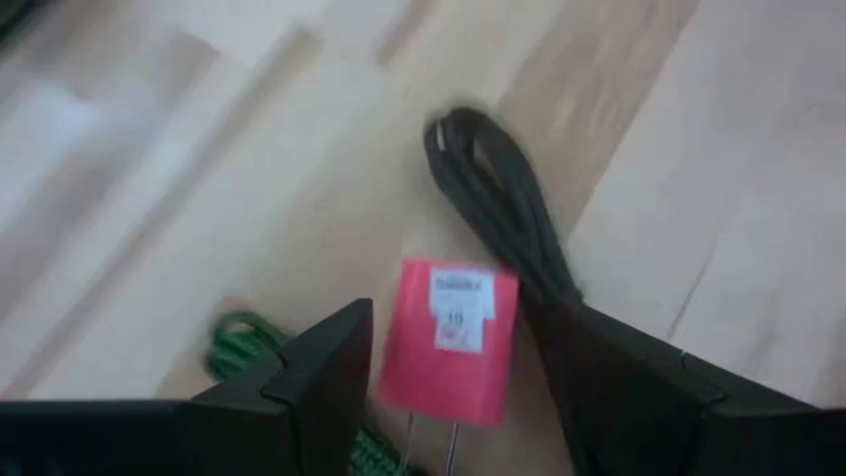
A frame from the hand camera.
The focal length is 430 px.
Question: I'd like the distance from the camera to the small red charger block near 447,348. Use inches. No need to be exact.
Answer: 4 inches

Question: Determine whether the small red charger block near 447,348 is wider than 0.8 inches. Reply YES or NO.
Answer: YES

